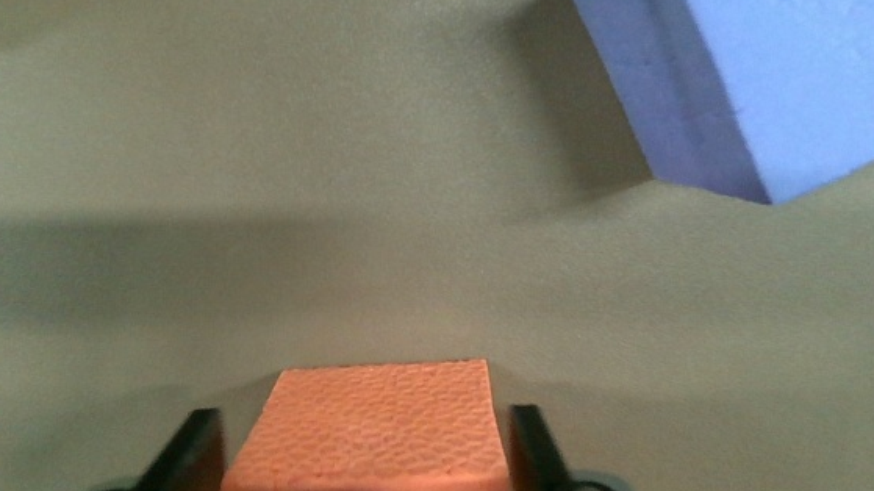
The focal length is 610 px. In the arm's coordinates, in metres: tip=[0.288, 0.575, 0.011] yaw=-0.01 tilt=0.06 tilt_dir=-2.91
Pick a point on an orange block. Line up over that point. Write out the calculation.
Orange block: pixel (374, 457)
Going straight down, the gripper lands at: (367, 423)
Error right in the picture ≈ 0.006 m
Error up in the picture ≈ 0.012 m, after correcting for the viewing angle (in raw pixels, the point is below the landing spot)
Picture right, in the arm's axes = (cos(yaw), sin(yaw)) = (cos(-0.01), sin(-0.01)) = (1.000, -0.010)
Picture up, in the arm's axes = (-sin(yaw), cos(yaw)) = (0.010, 1.000)
Move = error right * picture right + error up * picture up = 0.006 * (1.000, -0.010) + 0.012 * (0.010, 1.000) = (0.006, 0.012) m
Target = tip + move = (0.288, 0.575) + (0.006, 0.012) = (0.294, 0.587) m
Length of the move = sqrt(0.006^2 + 0.012^2) = 0.013 m
Lined up to begin with (within 0.02 m)? 0.013 < 0.02, so yes
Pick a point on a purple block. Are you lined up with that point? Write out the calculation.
Purple block: pixel (763, 46)
Going straight down, the gripper lands at: (367, 423)
Error right in the picture ≈ 0.076 m
Error up in the picture ≈ 0.093 m
Picture right, in the arm's axes = (cos(yaw), sin(yaw)) = (cos(-0.01), sin(-0.01)) = (1.000, -0.010)
Picture up, in the arm's axes = (-sin(yaw), cos(yaw)) = (0.010, 1.000)
Move = error right * picture right + error up * picture up = 0.076 * (1.000, -0.010) + 0.093 * (0.010, 1.000) = (0.077, 0.092) m
Target = tip + move = (0.288, 0.575) + (0.077, 0.092) = (0.365, 0.667) m
Length of the move = sqrt(0.077^2 + 0.092^2) = 0.120 m
Lined up (within 0.02 m)? 0.120 >= 0.02, so no
